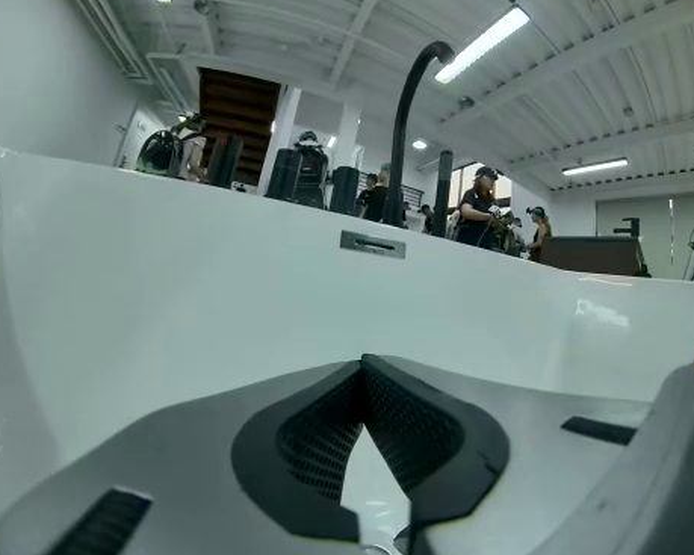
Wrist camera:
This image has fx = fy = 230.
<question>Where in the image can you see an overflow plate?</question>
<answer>[374, 247]</answer>
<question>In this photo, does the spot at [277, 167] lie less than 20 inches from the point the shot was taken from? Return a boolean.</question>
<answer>true</answer>
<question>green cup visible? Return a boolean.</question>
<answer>false</answer>
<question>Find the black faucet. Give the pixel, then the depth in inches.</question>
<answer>[398, 158], 15.0 inches</answer>
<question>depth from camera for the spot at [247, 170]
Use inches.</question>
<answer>153.3</answer>
